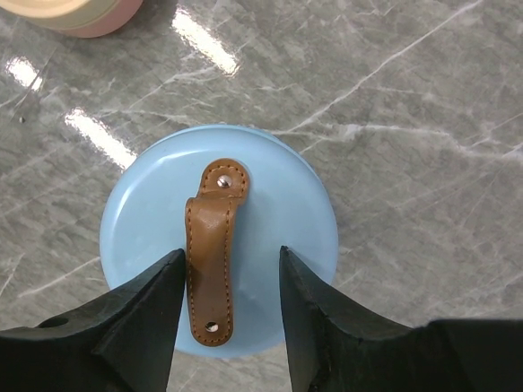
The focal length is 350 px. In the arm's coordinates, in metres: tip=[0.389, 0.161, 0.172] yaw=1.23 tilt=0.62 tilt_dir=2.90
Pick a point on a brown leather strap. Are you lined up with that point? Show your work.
Brown leather strap: pixel (211, 211)
Where the gripper would land if lowered vertically: (229, 257)
Error right in the picture ≈ -0.005 m
Error up in the picture ≈ 0.024 m
Picture right, in the arm's axes = (cos(yaw), sin(yaw)) = (cos(1.23), sin(1.23)) = (0.334, 0.942)
Picture up, in the arm's axes = (-sin(yaw), cos(yaw)) = (-0.942, 0.334)
Move = error right * picture right + error up * picture up = -0.005 * (0.334, 0.942) + 0.024 * (-0.942, 0.334) = (-0.024, 0.003) m
Goal = tip + move = (0.389, 0.161) + (-0.024, 0.003) = (0.365, 0.164) m
Distance to move = sqrt((-0.024)^2 + 0.003^2) = 0.024 m
Lined up (within 0.02 m)? 0.024 >= 0.02, so no
